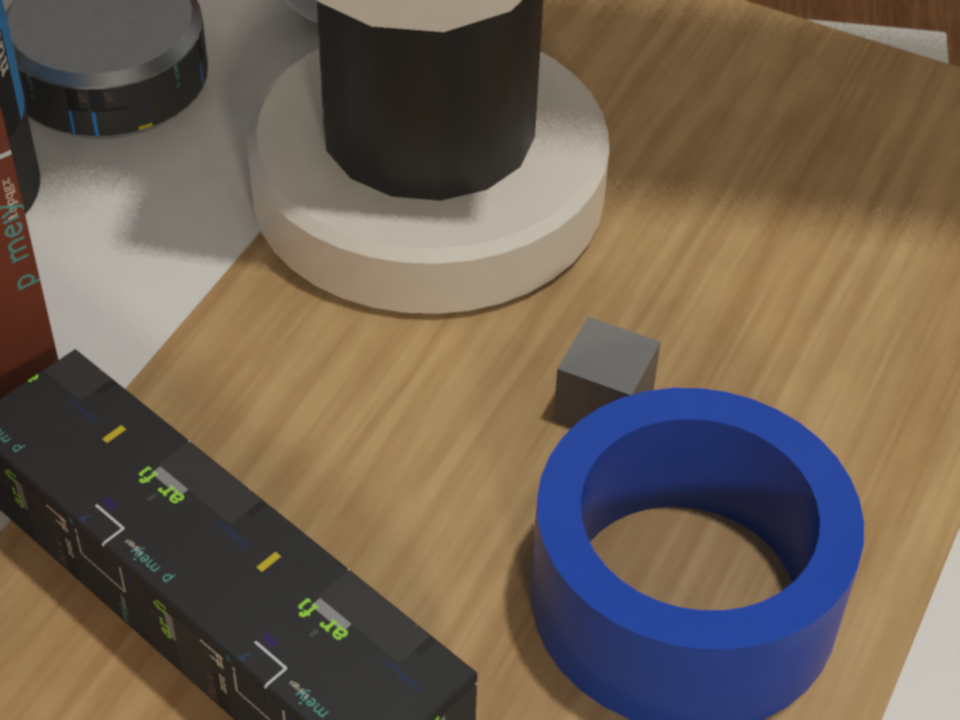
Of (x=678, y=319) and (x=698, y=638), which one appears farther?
(x=678, y=319)

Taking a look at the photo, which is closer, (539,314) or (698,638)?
(698,638)

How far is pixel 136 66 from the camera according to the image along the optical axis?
726mm

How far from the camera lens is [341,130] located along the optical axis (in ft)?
2.20

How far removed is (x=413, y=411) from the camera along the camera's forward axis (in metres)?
0.65

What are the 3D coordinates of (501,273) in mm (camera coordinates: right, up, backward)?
(8, 33, -670)

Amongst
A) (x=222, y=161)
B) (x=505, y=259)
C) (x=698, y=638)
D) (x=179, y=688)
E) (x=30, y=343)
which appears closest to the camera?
(x=698, y=638)

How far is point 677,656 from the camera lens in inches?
20.97

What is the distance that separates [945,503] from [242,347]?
0.26 meters

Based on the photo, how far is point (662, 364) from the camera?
0.67 metres

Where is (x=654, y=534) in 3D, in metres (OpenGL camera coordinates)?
(0.061, -0.061, -0.615)

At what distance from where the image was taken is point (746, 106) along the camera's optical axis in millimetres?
771

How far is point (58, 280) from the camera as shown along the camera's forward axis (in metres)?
0.69

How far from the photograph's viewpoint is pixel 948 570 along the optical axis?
1.996 ft

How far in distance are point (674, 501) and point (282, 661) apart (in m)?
0.16

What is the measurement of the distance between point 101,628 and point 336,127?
0.21 m

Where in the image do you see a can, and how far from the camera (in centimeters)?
[108, 63], 72.7 centimeters

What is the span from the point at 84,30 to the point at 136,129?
4.6 cm
